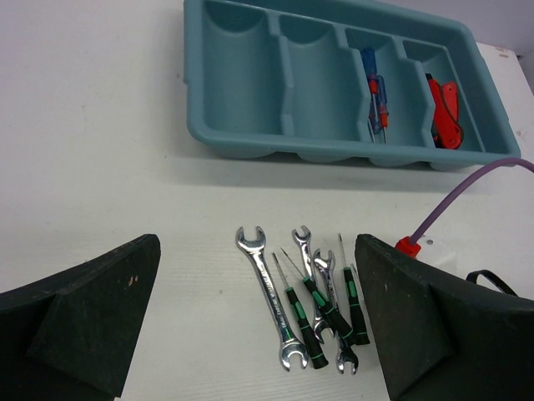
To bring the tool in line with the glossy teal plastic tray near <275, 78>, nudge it right.
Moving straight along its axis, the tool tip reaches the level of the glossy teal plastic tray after 14.0 in.
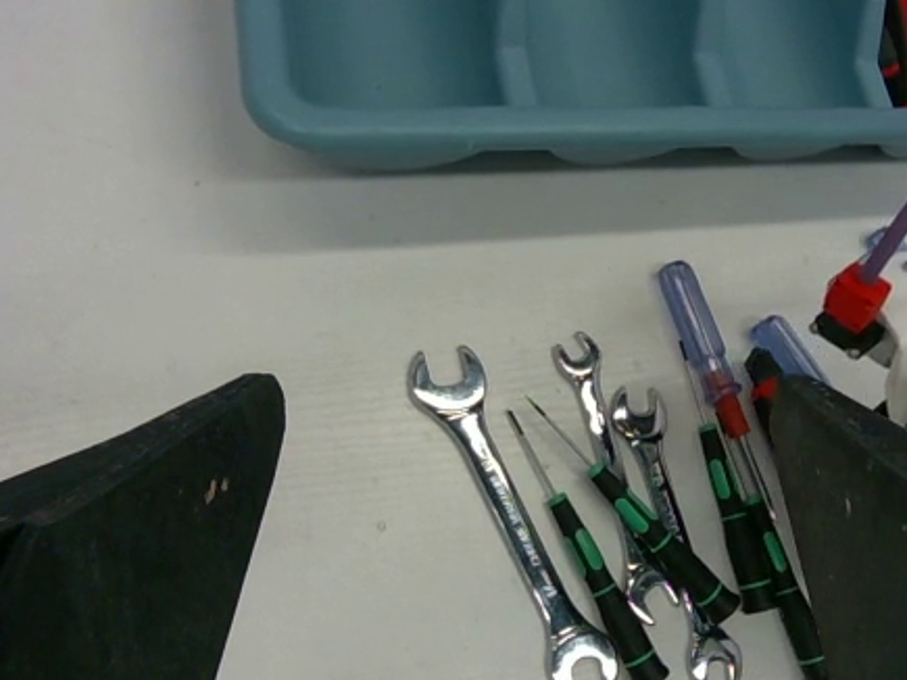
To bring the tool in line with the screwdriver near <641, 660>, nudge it right.
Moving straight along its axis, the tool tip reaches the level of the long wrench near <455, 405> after 5.1 in.
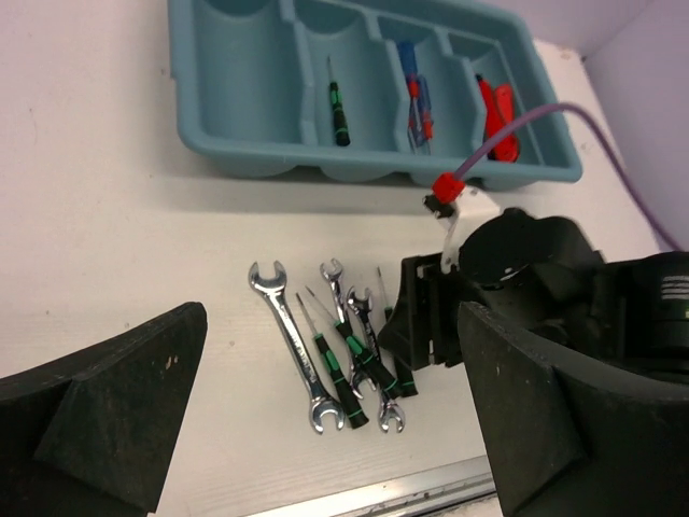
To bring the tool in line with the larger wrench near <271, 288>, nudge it left.
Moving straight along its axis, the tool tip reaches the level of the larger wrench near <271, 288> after 6.6 in.
